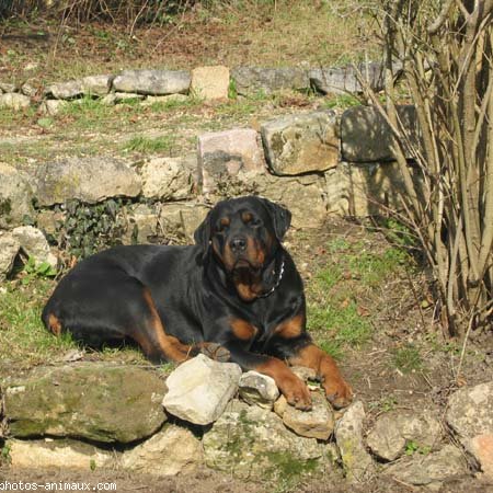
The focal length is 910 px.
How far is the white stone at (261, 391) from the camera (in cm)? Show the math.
Edges: (238, 382), (278, 397)
Physical span ≈ 23.3 cm
Apparent span = √((278 − 238)² + (397 − 382)²) = 43 px
Distance = focal length × physical span / apparent span = 910 × 23.3 / 43 = 493.1 cm
